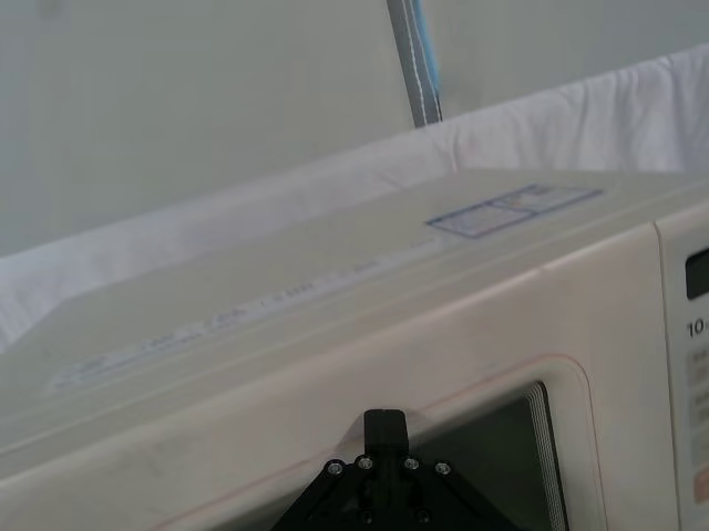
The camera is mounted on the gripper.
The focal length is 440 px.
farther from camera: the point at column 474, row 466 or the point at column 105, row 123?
point at column 105, row 123
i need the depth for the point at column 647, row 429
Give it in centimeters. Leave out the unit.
22.3
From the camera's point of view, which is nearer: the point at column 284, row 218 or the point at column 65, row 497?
point at column 65, row 497
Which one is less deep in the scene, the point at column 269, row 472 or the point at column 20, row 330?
point at column 269, row 472
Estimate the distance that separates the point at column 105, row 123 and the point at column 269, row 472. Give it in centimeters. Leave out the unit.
66.6
